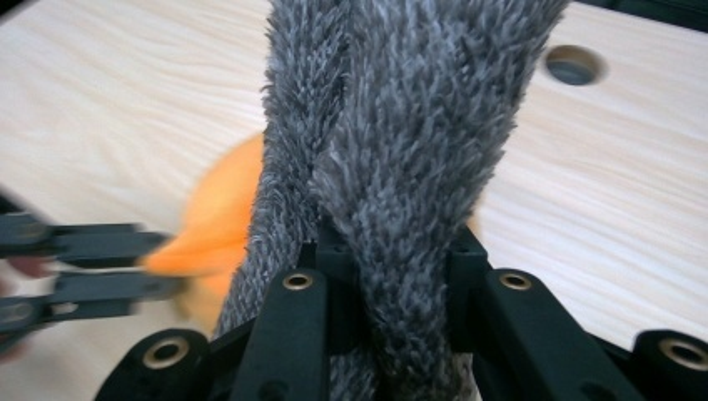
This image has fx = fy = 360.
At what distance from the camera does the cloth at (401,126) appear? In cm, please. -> 6.9
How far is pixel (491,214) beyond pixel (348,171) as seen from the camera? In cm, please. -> 17.1
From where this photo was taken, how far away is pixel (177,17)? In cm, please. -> 37.8
